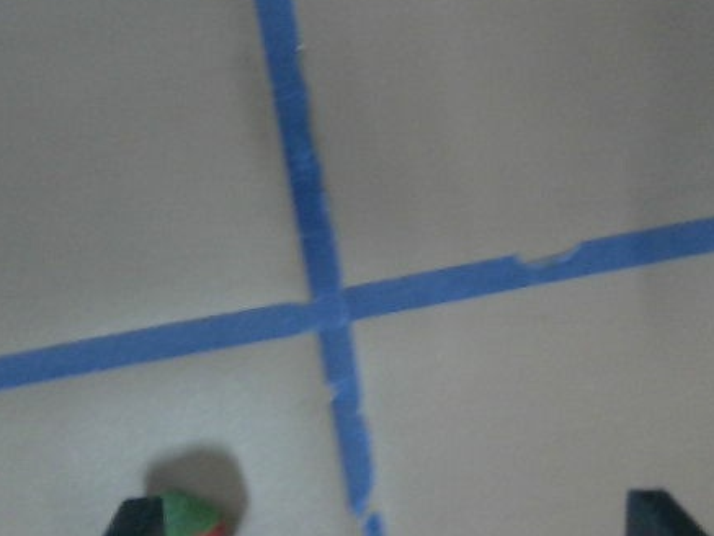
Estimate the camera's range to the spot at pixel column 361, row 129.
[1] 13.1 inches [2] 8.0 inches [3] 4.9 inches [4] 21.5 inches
2
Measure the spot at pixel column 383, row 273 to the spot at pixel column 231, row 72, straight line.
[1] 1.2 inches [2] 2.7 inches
2
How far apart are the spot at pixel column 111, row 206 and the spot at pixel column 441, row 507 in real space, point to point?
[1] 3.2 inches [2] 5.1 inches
2
